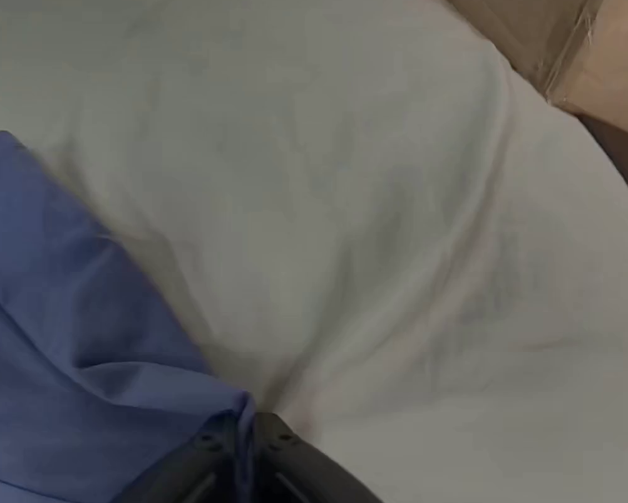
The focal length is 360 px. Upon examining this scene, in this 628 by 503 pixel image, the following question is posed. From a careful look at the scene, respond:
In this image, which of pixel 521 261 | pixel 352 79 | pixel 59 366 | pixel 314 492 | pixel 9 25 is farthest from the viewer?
pixel 9 25

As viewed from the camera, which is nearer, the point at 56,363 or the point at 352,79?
the point at 56,363

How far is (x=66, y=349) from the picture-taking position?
9.7 cm

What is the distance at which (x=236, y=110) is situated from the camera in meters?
0.181

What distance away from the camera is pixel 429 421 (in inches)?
4.50

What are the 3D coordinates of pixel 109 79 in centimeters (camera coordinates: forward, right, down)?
(18.6, -12.6, -11.5)

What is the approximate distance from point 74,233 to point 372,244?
121 mm

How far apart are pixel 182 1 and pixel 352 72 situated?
7.52 inches

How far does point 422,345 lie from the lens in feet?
0.421

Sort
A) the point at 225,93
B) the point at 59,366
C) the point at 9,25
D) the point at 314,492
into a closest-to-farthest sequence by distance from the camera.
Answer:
the point at 314,492 < the point at 59,366 < the point at 225,93 < the point at 9,25

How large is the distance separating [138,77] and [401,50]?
0.200 m

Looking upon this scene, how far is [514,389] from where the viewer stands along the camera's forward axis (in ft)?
0.414

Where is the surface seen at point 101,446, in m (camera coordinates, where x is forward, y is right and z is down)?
(0.089, -0.067, 0.064)

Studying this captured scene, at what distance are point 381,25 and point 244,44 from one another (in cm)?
13.7

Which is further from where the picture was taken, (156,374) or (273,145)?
(273,145)

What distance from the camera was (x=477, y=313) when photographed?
140 mm

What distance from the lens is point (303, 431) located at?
105 mm

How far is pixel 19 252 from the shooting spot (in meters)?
0.108

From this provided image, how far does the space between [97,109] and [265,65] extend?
10.9 centimetres

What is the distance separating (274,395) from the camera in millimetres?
110

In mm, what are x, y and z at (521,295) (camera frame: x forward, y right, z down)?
(150, 98, 19)

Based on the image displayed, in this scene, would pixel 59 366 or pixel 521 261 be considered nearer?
pixel 59 366

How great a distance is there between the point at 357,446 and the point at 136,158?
156 millimetres
